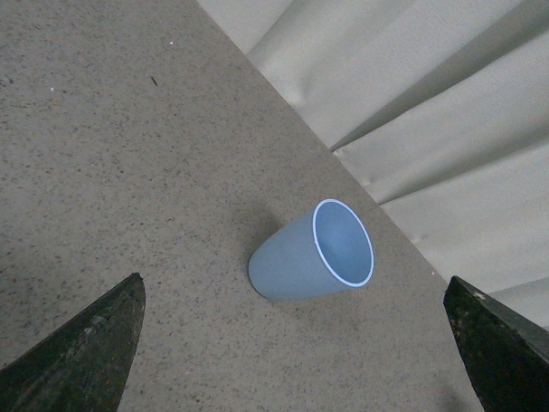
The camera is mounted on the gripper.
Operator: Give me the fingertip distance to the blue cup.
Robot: Measured at the fingertips, my distance to the blue cup is 185 millimetres.
